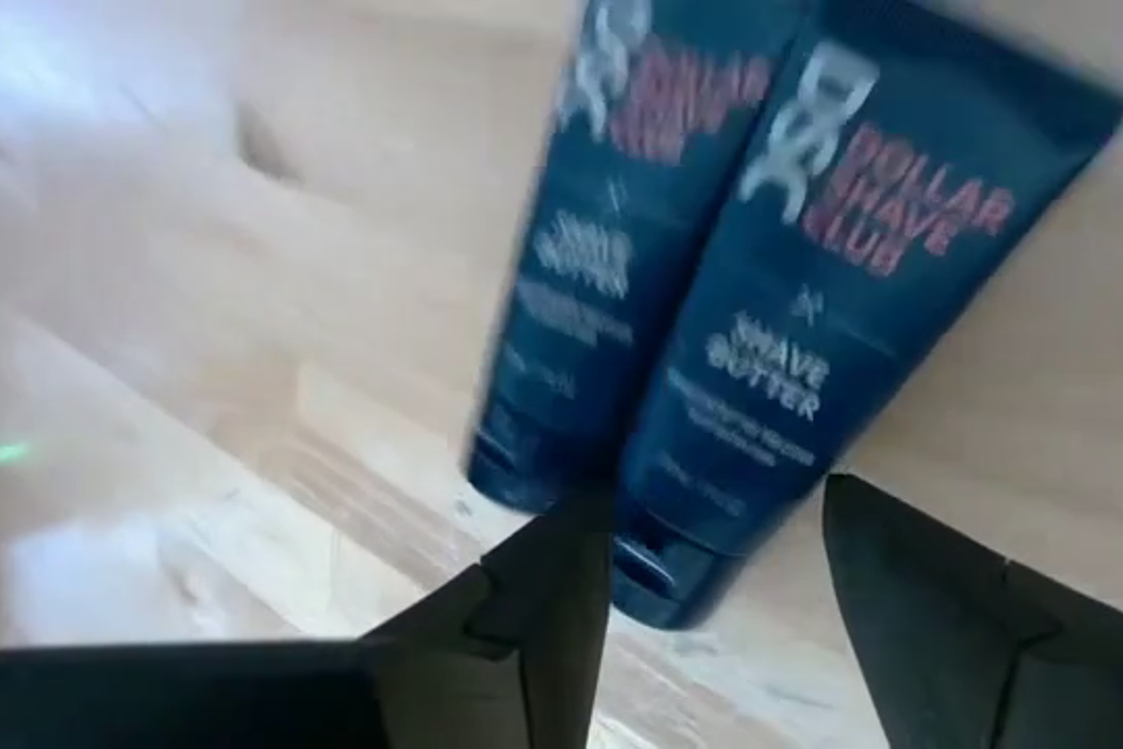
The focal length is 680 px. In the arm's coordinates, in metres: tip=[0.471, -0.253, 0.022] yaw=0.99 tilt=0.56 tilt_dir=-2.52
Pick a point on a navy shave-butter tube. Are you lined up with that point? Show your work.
Navy shave-butter tube: at (930, 134)
Where the gripper would land: (714, 498)
Offset right in the picture ≈ 0.032 m
Offset up in the picture ≈ 0.051 m
Picture right, in the arm's axes = (cos(yaw), sin(yaw)) = (cos(0.99), sin(0.99)) = (0.549, 0.836)
Picture up, in the arm's axes = (-sin(yaw), cos(yaw)) = (-0.836, 0.549)
Move = offset right · picture right + offset up · picture up = 0.032 · (0.549, 0.836) + 0.051 · (-0.836, 0.549) = (-0.025, 0.055) m
Target = tip + move = (0.471, -0.253) + (-0.025, 0.055) = (0.446, -0.198) m
Length of the move = √((-0.025)² + 0.055²) = 0.060 m
Lined up (within 0.02 m)? 0.060 ≥ 0.02, so no
